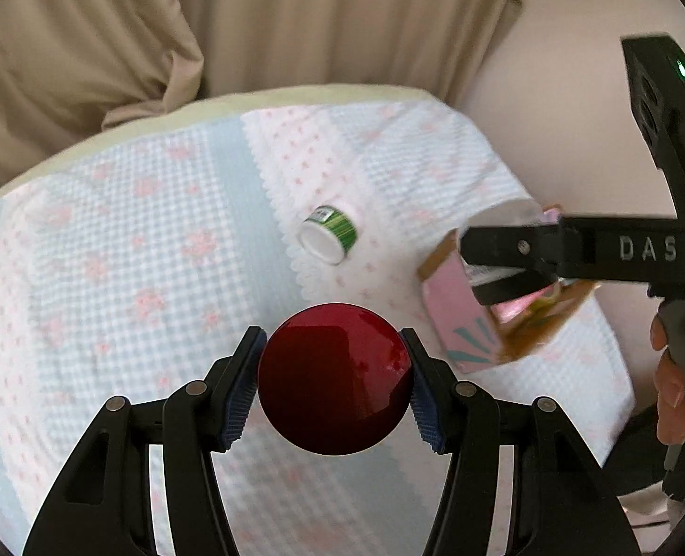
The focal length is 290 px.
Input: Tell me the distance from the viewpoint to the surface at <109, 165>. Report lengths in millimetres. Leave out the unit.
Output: 360
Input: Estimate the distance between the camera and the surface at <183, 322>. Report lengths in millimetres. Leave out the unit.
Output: 296
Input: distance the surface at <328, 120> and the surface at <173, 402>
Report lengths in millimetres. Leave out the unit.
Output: 572
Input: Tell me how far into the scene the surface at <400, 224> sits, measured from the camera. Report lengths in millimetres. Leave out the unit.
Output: 434
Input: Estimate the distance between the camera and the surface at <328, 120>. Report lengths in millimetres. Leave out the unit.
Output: 514
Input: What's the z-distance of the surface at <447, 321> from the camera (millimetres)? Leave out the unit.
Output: 348
